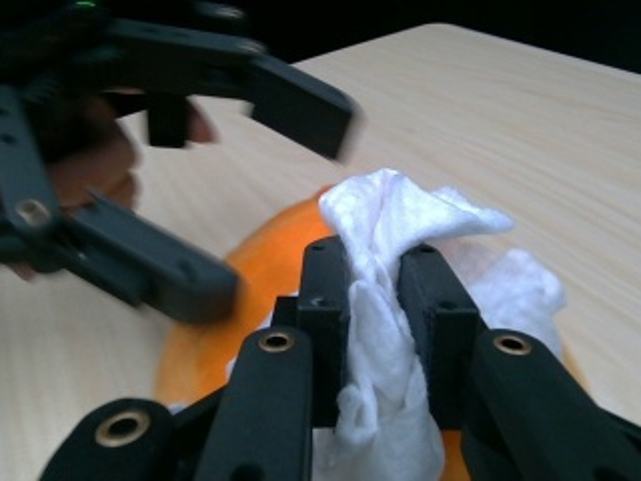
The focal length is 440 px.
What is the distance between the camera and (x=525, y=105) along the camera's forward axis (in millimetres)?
409

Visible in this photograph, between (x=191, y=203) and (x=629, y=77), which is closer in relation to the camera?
(x=191, y=203)

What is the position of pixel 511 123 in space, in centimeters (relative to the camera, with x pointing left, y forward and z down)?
(-17.0, 38.4, -10.4)

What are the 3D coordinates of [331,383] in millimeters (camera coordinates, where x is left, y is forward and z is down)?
(-2, 76, 25)

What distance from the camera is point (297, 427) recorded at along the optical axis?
5.2 centimetres

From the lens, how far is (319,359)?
0.075 m

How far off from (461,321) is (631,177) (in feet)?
1.038

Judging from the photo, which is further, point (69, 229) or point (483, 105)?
point (483, 105)

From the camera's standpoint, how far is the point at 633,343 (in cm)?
20.9

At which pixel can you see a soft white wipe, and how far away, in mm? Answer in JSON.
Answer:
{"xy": [401, 225], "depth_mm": 102}

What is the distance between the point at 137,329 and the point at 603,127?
39.3cm

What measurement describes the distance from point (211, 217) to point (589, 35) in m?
1.548

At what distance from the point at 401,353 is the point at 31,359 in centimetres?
22.9

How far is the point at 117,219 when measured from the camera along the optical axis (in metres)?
0.101

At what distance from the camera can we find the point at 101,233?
0.321 ft

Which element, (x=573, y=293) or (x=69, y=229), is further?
(x=573, y=293)

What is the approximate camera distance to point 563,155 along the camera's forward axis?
0.339 meters

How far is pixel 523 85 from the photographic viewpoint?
443mm
